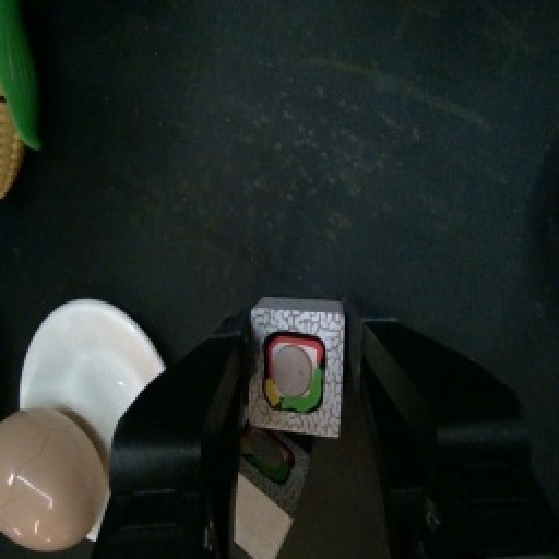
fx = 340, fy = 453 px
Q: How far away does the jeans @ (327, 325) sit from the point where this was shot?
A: This photo doesn't show any jeans.
Q: So how far away from us is the black table @ (415, 151) in this picture?
A: 13.5 centimeters
